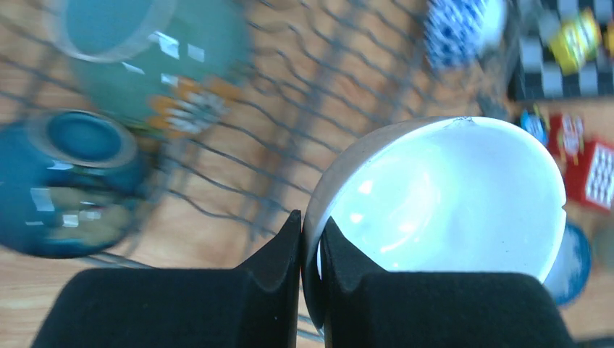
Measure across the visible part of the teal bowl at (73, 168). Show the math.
True span ≈ 10.7 cm
Edge pixels: (73, 110), (73, 257)
Span in the image = 257 − 110 = 147 px
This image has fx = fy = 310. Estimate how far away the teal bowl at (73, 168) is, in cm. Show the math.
Distance from the camera = focal length × true span ÷ span in the image = 310 × 10.7 ÷ 147 = 22.6 cm
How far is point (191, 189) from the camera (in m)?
0.33
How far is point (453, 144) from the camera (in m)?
0.16
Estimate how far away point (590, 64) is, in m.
0.46
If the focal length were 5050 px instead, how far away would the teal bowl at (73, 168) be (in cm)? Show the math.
Distance from the camera = focal length × true span ÷ span in the image = 5050 × 10.7 ÷ 147 = 367.6 cm
